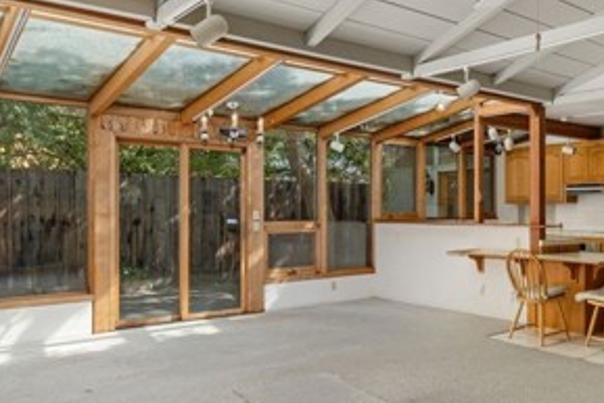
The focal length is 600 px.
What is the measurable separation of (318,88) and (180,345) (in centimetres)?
290

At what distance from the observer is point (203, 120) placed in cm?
683

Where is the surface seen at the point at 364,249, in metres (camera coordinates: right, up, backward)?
(0.96, -0.69, -8.68)

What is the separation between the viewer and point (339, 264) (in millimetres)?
8468

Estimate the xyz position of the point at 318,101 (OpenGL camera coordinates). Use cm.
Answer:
(23, 109, -664)

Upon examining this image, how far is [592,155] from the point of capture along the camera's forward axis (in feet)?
25.4

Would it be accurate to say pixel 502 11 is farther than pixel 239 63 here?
No

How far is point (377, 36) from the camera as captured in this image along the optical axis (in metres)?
4.97

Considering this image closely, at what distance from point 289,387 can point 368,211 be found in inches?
181

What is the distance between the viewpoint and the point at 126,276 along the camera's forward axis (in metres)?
6.84

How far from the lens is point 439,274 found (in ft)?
24.8

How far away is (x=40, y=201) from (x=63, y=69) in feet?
4.79

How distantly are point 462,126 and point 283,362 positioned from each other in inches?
175

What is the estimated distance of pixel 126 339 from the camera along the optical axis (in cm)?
623

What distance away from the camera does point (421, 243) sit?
7.90 m

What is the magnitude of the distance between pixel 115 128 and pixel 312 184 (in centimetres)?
259

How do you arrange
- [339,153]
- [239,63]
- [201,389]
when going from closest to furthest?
[201,389] → [239,63] → [339,153]

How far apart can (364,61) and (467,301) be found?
348 centimetres

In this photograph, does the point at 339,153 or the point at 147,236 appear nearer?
the point at 147,236

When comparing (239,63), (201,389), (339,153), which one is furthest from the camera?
(339,153)

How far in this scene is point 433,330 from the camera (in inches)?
240

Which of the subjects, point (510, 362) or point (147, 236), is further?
point (147, 236)

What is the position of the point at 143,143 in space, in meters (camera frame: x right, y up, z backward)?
(-1.63, 0.63, -6.93)
